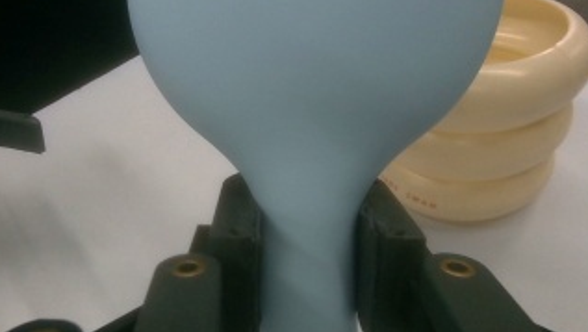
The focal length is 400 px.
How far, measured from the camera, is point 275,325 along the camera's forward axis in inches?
3.25

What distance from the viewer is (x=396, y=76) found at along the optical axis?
0.073 metres

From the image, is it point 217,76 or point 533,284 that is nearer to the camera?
point 217,76

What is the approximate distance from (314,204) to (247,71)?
0.029 m

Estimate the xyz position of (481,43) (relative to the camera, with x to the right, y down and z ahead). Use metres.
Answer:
(0.034, -0.022, 0.077)

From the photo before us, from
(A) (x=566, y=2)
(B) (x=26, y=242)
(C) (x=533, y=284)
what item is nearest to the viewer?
(C) (x=533, y=284)

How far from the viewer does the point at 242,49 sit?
0.069m

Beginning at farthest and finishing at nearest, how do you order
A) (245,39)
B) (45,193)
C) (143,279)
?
(45,193) → (143,279) → (245,39)

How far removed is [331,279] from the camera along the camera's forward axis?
0.082m

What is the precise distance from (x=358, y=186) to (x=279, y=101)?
0.082ft

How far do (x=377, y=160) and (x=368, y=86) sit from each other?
0.057 ft

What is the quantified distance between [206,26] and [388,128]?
38mm

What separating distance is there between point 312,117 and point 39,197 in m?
0.326

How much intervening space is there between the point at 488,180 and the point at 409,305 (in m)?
0.160

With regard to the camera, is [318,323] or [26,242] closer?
[318,323]

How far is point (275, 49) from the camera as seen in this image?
0.224 ft

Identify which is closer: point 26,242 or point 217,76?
point 217,76

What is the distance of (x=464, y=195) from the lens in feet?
0.721

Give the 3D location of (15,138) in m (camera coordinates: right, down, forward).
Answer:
(-0.183, -0.018, 0.251)

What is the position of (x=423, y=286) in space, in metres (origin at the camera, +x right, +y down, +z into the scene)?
(0.022, 0.021, 0.070)

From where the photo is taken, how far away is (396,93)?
0.075 m

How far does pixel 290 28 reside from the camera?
0.218ft

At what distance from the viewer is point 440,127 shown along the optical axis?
19.8 cm
